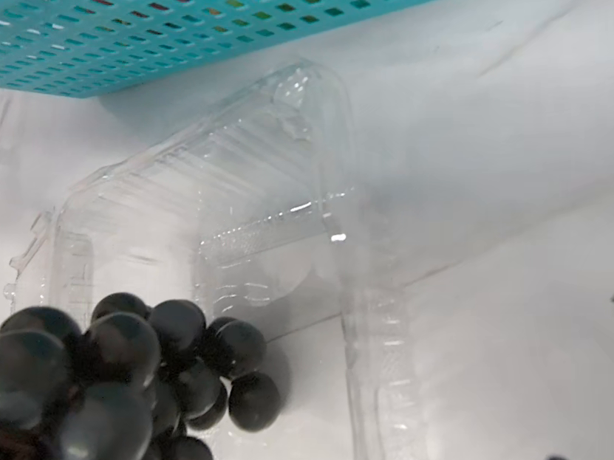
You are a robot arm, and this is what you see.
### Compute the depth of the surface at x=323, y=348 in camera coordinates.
Roughly 0.175 meters

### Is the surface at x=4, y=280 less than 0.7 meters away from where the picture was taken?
Yep

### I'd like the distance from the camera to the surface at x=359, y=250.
Roughly 0.173 meters

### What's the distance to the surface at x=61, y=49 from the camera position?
Roughly 0.205 meters

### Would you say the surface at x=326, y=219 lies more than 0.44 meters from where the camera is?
Nope

